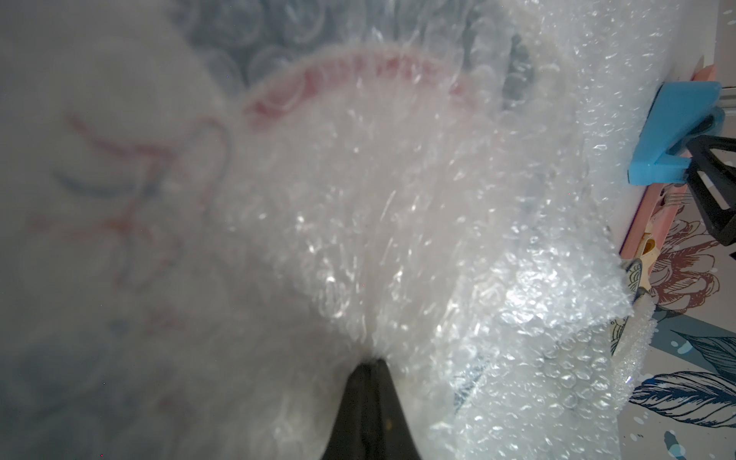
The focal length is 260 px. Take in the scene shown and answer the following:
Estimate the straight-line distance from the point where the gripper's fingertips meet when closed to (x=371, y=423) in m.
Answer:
0.027

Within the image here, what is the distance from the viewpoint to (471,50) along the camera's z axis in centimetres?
8.2

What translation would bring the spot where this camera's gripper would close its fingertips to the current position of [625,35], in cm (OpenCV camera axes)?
(17.0, -16.7, 7.3)

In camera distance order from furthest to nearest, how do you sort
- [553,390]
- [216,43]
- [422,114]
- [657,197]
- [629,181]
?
[657,197]
[629,181]
[553,390]
[422,114]
[216,43]

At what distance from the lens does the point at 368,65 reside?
0.067m

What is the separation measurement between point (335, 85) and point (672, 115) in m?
0.386

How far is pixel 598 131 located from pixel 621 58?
44 mm

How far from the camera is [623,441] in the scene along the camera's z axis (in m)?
0.583

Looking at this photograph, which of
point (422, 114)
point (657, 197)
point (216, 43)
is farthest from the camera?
point (657, 197)

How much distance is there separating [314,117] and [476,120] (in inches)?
2.18

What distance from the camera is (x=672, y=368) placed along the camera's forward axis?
54.8cm

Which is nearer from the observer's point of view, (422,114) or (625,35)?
(422,114)

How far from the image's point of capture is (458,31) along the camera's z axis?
7.9cm

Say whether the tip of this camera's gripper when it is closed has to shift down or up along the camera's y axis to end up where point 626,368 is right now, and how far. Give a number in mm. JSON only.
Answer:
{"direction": "down", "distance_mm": 147}

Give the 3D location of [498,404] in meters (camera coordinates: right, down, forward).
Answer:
(0.072, 0.091, 0.141)

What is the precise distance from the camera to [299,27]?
59mm

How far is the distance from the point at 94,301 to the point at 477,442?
0.556 ft

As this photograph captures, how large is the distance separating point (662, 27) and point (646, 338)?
17.21 inches

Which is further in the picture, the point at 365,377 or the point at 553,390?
the point at 553,390

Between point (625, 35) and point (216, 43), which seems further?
point (625, 35)

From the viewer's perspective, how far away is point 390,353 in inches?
3.69

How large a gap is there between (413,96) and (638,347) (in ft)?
1.821

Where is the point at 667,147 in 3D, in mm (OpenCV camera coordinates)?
(306, -76, 262)

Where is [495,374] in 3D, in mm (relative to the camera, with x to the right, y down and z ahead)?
(68, 73, 135)

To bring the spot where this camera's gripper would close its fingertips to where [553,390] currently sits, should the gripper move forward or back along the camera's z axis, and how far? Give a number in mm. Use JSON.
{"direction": "forward", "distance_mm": 66}

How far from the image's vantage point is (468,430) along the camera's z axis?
0.131m

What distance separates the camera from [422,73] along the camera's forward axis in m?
0.074
